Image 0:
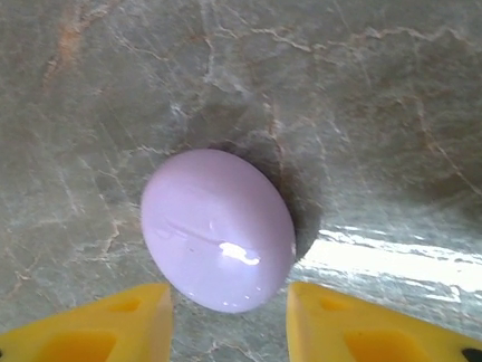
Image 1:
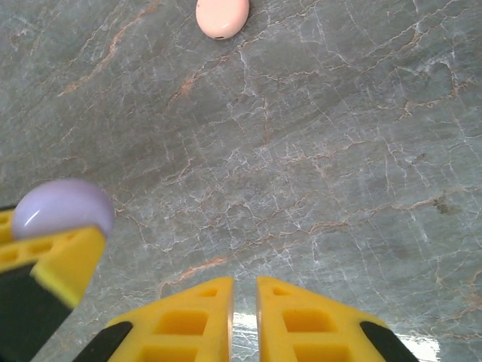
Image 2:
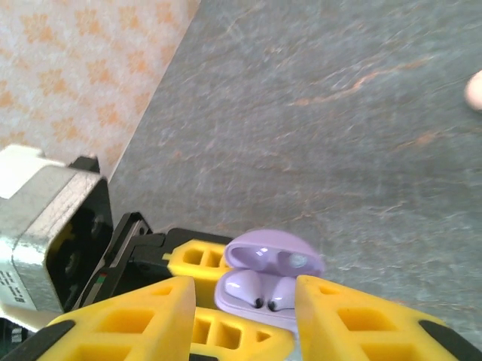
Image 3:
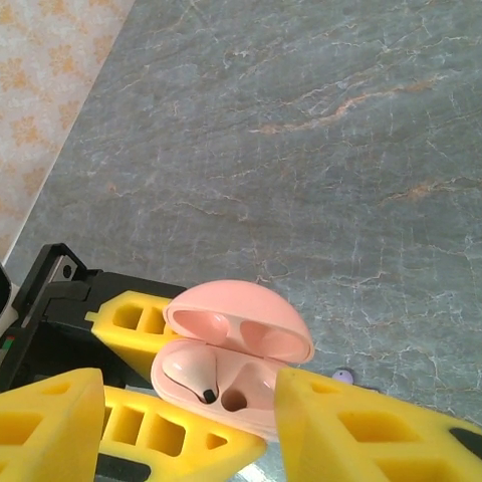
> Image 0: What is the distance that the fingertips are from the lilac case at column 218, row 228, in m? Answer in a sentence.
The distance from the fingertips to the lilac case at column 218, row 228 is 0.023m.
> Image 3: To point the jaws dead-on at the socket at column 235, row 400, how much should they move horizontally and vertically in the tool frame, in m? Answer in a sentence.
The horizontal and vertical correction to target the socket at column 235, row 400 is 0.014m to the right and 0.024m down.
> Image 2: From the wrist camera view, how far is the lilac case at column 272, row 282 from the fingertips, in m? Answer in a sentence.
The Euclidean distance from the gripper fingertips to the lilac case at column 272, row 282 is 0.046m.
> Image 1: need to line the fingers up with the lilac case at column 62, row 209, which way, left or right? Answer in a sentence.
Compared with the jaws, the lilac case at column 62, row 209 is off to the left.
